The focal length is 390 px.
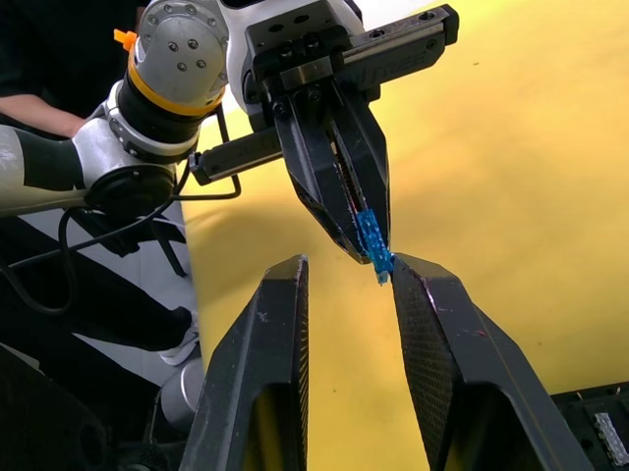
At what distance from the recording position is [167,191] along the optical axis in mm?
322

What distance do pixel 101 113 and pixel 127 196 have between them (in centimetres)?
6.5

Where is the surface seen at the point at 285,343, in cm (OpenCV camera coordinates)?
(-0.5, 1.8, 6.4)

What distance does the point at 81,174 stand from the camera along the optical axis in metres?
0.291

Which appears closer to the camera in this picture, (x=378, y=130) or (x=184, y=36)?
(x=378, y=130)

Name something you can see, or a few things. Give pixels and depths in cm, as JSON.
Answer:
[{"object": "fuse", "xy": [373, 243], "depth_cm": 10.7}]

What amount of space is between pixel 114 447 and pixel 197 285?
0.141 metres

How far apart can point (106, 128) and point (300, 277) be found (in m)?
0.270

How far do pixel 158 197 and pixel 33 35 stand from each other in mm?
827

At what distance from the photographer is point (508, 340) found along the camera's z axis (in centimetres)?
6.5

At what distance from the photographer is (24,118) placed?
0.858 m

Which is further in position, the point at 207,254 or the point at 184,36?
the point at 207,254

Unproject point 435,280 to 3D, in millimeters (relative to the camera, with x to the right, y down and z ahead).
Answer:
(23, 9, 76)

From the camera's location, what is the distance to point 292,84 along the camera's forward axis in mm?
143

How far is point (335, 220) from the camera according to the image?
0.376ft

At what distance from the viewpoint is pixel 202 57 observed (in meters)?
0.225

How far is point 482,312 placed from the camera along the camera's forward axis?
69 mm

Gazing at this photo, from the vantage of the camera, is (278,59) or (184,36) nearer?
(278,59)
